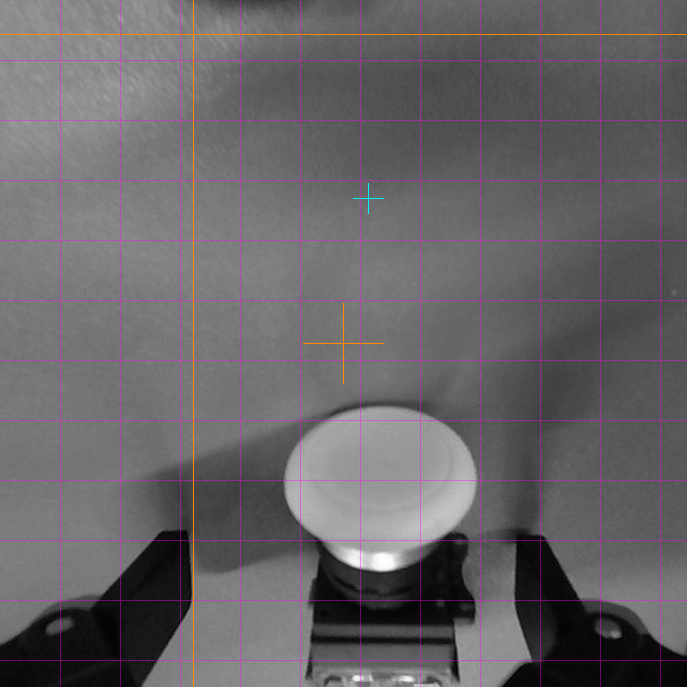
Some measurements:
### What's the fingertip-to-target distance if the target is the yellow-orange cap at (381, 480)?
Estimated at 6.5 centimetres.

